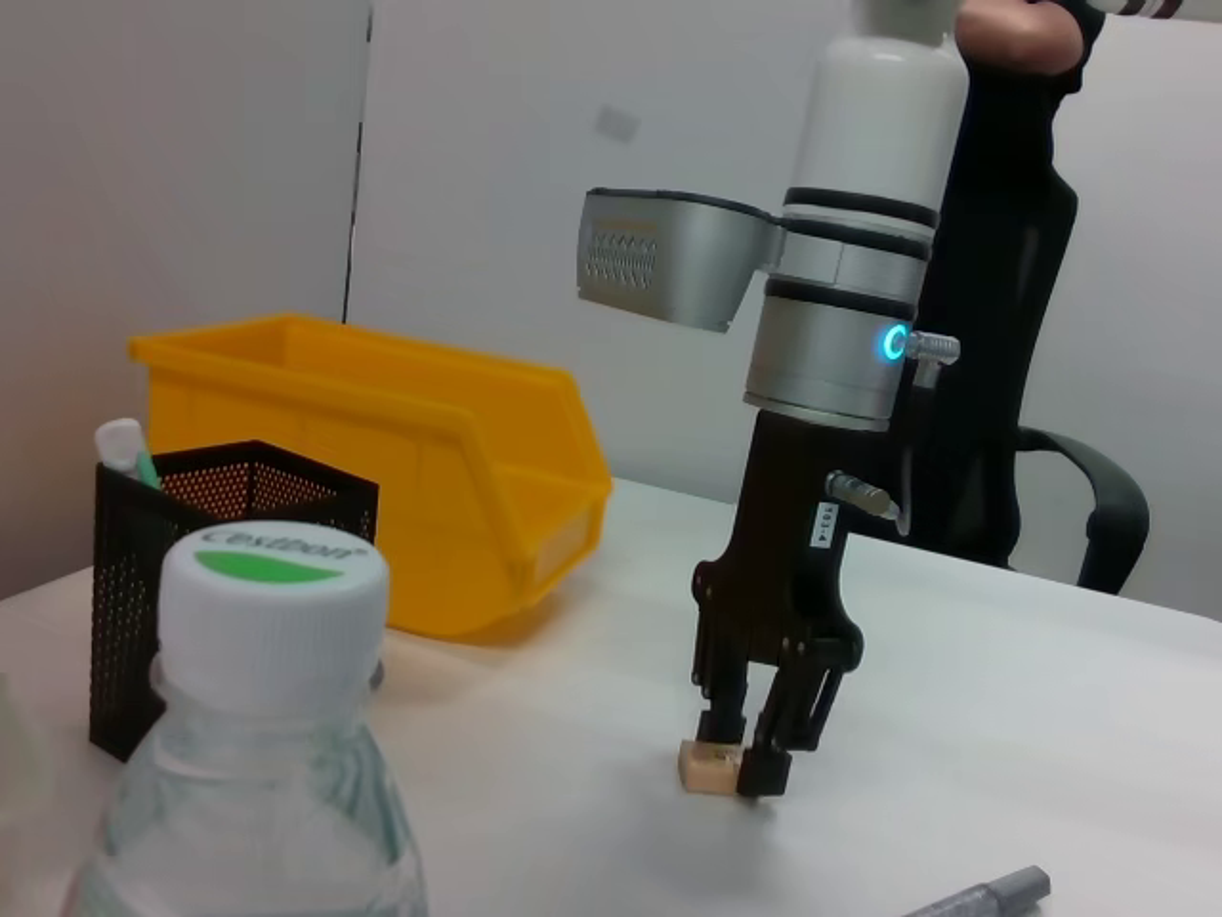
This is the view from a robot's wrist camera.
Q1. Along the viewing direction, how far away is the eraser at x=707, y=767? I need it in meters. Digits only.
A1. 0.464

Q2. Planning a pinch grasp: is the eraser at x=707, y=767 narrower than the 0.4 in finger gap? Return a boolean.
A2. False

